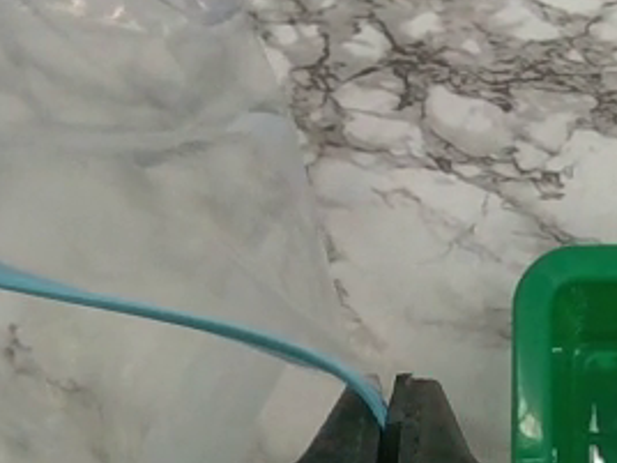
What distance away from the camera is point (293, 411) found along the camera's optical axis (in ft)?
1.088

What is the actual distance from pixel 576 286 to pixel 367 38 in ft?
0.534

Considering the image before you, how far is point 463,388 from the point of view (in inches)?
12.38

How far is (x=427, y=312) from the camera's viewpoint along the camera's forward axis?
32.9 cm

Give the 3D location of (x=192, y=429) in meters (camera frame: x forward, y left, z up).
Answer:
(0.342, 0.042, -0.074)

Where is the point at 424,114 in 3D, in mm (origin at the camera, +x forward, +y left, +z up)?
(357, -46, 46)

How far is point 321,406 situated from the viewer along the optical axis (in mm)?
329

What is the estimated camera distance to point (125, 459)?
0.346 m

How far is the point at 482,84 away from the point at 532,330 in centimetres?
13.4

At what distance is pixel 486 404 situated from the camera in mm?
310

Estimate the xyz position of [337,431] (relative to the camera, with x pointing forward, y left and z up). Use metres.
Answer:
(0.117, -0.004, -0.026)

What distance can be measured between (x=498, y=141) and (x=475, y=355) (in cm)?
8.4

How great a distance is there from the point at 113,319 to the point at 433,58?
0.538 feet

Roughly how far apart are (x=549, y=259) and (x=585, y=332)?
0.152ft

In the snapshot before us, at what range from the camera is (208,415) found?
342 mm

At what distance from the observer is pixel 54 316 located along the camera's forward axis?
1.238 ft

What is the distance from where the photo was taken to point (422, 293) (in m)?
0.332
